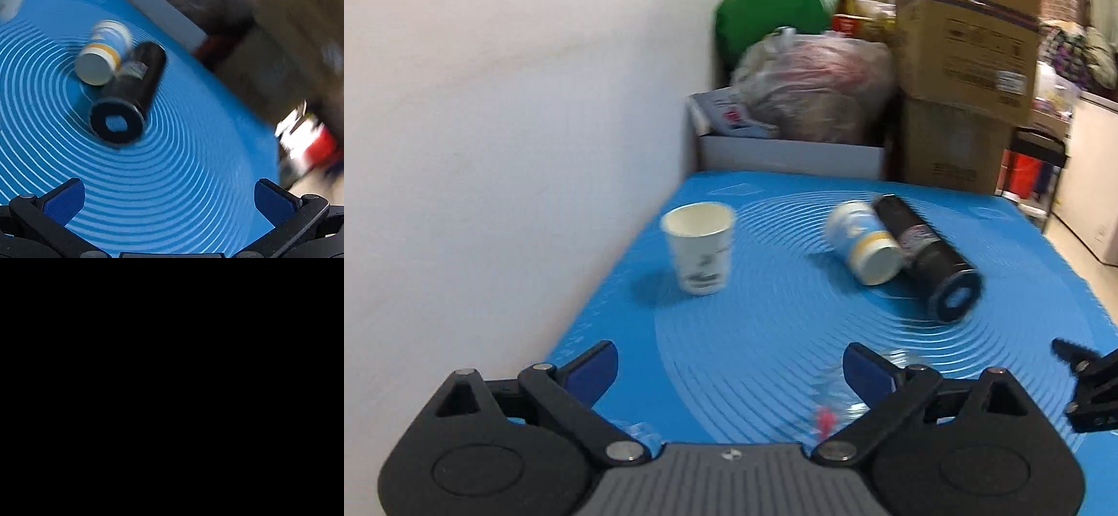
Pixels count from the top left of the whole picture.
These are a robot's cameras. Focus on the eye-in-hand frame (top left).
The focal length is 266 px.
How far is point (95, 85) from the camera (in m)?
0.350
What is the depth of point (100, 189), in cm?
25.9
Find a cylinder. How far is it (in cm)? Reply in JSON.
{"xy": [130, 97], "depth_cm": 28.3}
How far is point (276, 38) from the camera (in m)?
0.560
